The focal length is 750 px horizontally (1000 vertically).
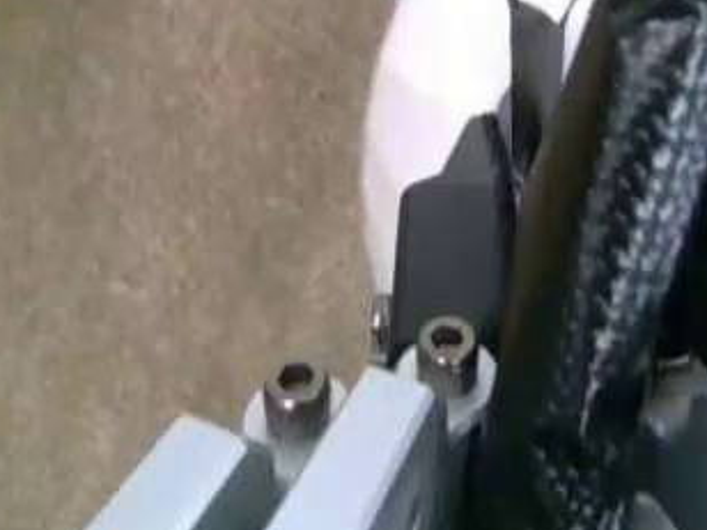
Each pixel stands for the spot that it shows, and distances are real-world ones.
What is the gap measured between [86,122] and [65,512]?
0.152 meters

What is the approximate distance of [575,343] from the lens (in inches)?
3.29

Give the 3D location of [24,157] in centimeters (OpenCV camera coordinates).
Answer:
(-16.8, -4.3, 40.3)

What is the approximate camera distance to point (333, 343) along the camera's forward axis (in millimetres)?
486

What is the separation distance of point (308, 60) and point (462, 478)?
1.371ft

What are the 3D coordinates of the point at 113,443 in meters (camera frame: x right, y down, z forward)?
(-0.124, 0.069, 0.417)

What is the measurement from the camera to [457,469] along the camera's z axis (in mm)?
95

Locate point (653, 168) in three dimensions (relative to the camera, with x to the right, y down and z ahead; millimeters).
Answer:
(34, -8, 81)

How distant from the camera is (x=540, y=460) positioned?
86 millimetres

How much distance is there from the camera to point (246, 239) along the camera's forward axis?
0.463 m

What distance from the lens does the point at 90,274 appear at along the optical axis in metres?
0.417

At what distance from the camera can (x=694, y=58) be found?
8.0cm

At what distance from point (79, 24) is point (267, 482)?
1.238 feet

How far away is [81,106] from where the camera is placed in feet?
1.374

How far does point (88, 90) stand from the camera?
1.383 feet

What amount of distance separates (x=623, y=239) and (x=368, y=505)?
3.6cm

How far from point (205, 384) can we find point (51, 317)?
87 millimetres

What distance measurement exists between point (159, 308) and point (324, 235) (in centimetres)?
11.1
